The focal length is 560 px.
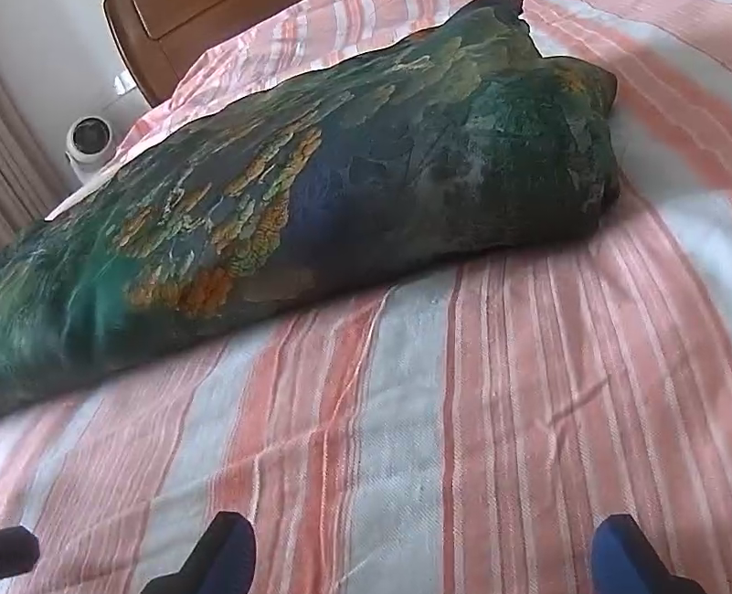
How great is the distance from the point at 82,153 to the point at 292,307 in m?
2.345

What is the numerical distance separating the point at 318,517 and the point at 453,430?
4.4 centimetres

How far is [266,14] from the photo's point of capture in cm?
180.6

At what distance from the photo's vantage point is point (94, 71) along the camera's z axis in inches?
84.44

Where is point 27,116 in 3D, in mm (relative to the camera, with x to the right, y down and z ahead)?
(-1617, -911, 2270)

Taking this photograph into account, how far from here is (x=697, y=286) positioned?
14.4 centimetres

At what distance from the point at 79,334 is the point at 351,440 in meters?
0.180

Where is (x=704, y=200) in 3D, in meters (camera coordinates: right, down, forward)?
(0.119, -0.038, 0.176)

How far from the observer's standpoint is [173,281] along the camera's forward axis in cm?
24.6

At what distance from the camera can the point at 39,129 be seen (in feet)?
7.547

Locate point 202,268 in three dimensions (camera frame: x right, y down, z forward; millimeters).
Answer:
(-71, -14, 240)

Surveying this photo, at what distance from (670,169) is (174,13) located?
2114 mm

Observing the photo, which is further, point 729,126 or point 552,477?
point 729,126

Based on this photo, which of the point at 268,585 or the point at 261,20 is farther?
the point at 261,20

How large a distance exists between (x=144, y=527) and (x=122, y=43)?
2.254 meters

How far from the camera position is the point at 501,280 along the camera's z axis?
19.7 centimetres

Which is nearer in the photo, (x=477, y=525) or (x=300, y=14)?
(x=477, y=525)

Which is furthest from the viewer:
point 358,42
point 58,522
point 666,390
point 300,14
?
point 300,14

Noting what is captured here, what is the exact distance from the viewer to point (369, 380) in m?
0.184

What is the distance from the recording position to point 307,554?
13.7cm

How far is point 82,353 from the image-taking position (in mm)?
271

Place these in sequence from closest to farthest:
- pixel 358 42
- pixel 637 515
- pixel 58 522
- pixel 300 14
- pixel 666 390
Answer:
pixel 637 515
pixel 666 390
pixel 58 522
pixel 358 42
pixel 300 14

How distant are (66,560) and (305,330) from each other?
0.135 metres
